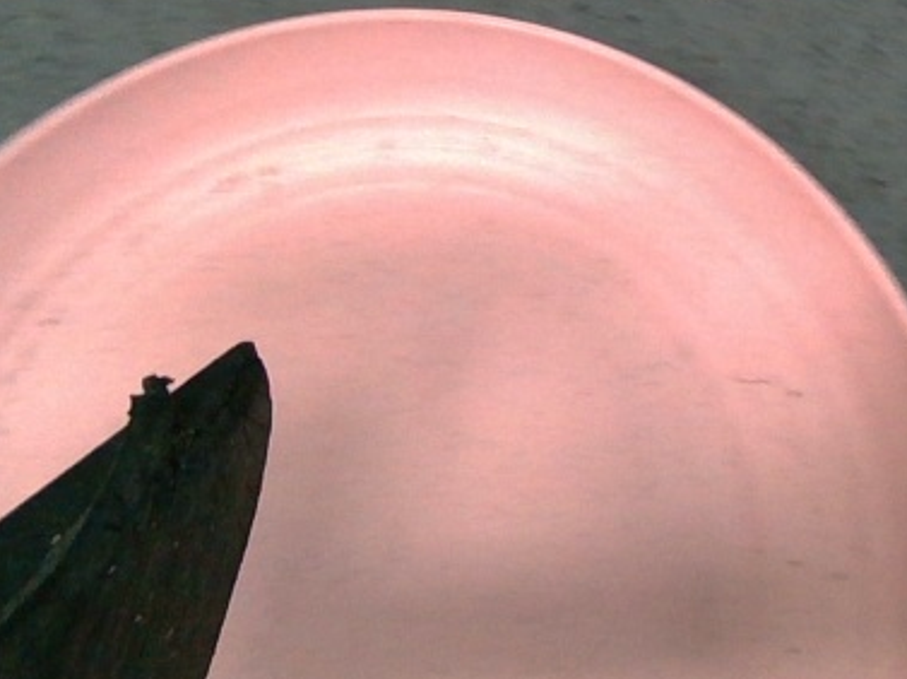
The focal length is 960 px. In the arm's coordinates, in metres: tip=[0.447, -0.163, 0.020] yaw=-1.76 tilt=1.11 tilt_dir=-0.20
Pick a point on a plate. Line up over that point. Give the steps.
Plate: at (626, 497)
Where the gripper would land: (596, 598)
Gap right in the image ≈ 0.006 m
Gap up in the image ≈ 0.020 m
Image right, in the arm's axes = (cos(yaw), sin(yaw)) = (cos(-1.76), sin(-1.76)) = (-0.188, -0.982)
Image up, in the arm's axes = (-sin(yaw), cos(yaw)) = (0.982, -0.188)
Move = gap right × image right + gap up × image up = 0.006 × (-0.188, -0.982) + 0.020 × (0.982, -0.188) = (0.019, -0.010) m
Target = tip + move = (0.447, -0.163) + (0.019, -0.010) = (0.466, -0.173) m
Distance to move = √(0.019² + (-0.010)²) = 0.021 m
Already lined up (within 0.02 m)? 0.021 ≥ 0.02, so no
